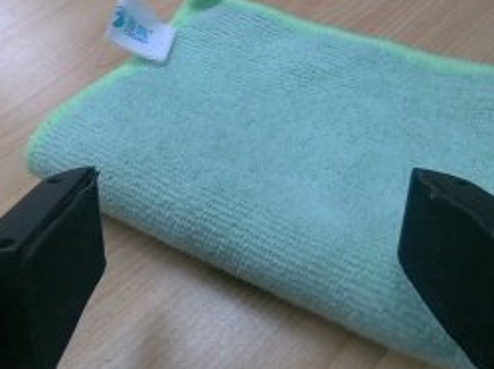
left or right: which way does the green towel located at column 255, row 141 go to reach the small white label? left
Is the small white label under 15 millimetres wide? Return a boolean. false
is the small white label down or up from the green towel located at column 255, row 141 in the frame up
